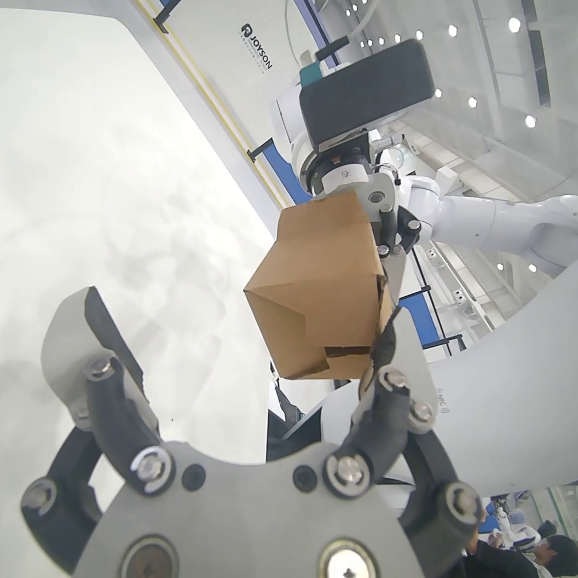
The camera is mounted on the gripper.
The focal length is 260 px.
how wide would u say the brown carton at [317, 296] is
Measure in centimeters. 7.7 centimeters
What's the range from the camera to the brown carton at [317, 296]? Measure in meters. 0.145 meters
